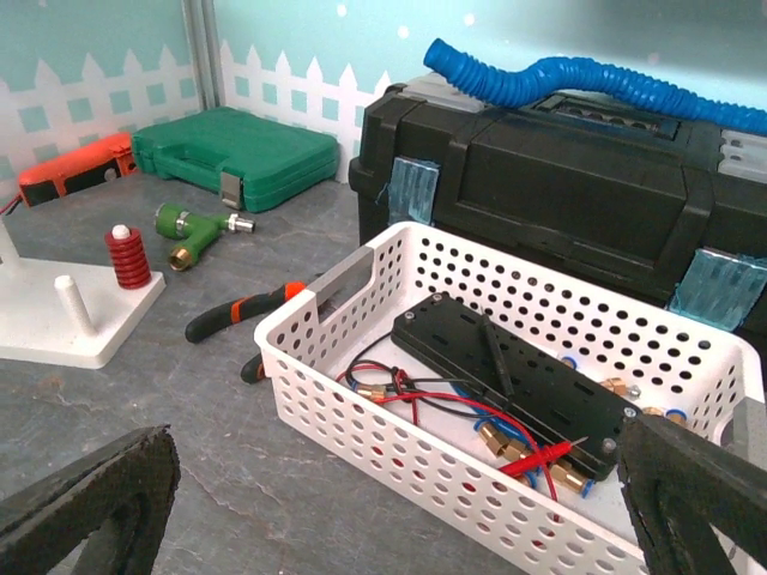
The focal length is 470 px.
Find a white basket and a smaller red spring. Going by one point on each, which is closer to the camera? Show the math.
White basket: at (396, 433), depth ≈ 26.2 cm
Smaller red spring: at (126, 254), depth ≈ 41.4 cm
Comparison: 26.2 < 41.4
Answer: white basket
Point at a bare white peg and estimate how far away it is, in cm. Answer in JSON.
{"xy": [72, 303], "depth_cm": 35.4}
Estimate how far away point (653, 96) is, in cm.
42.9
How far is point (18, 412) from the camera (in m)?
0.334
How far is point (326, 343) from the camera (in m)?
0.370
